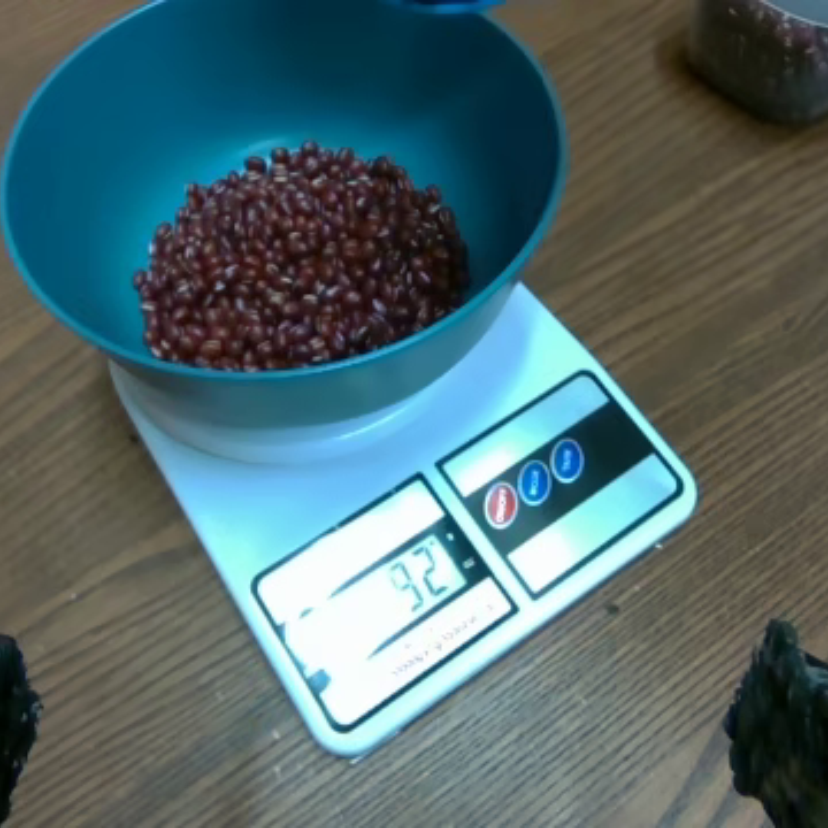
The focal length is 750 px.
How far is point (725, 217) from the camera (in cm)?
33.5
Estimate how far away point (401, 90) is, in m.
0.279
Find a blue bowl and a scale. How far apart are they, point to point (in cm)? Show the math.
Blue bowl: pixel (208, 81), depth ≈ 27.6 cm
Scale: pixel (412, 527), depth ≈ 24.9 cm
Difference across the image ≈ 17.8 cm
Depth difference = 27.6 − 24.9 = 2.7 cm
Straight-line distance = √(difference across the image² + depth difference²) = √(17.8² + 2.7²) = 18.0 cm
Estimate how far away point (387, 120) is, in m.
0.288
